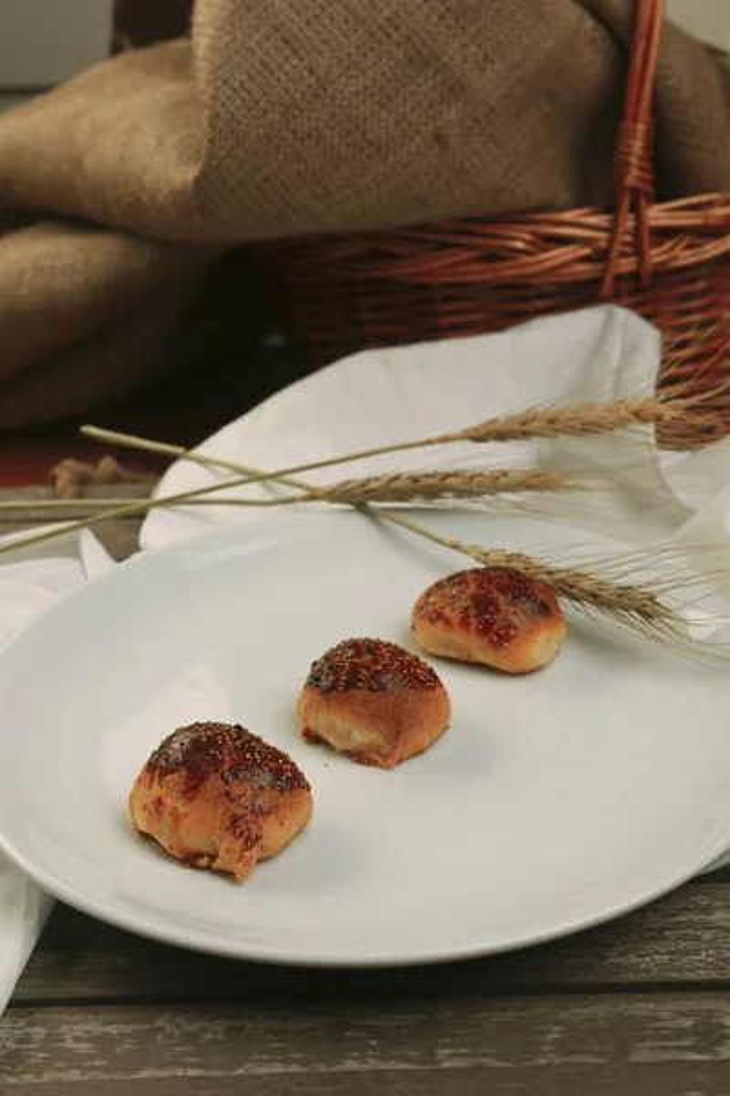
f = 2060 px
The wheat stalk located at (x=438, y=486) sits 92.5 cm from the camera.
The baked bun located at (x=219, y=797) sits 70.7 cm from the camera.
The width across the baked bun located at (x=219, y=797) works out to 6.1 cm.
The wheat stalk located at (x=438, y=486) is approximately 1.2 cm in width.
